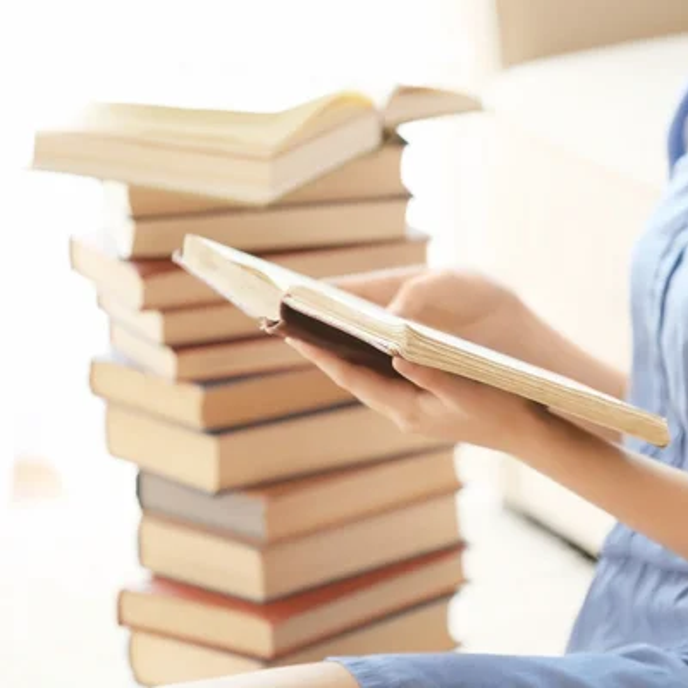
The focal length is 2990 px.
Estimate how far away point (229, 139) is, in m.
2.002
